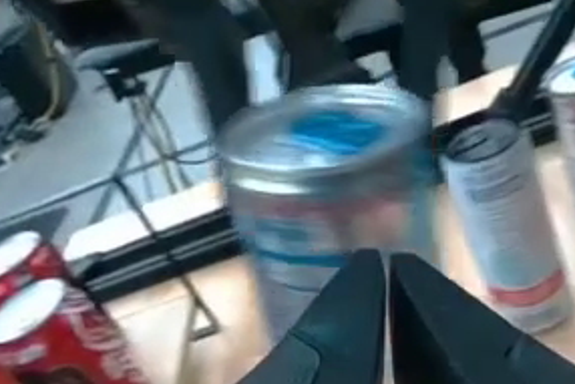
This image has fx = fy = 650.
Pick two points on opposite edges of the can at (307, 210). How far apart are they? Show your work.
True span ≈ 5.0 cm
Endpoints: (238, 232), (428, 172)
Span in pixels = √((428 − 238)² + (232 − 172)²) = 199 px
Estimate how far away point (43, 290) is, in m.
0.427
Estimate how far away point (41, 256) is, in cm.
48.9
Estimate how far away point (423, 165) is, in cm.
16.0
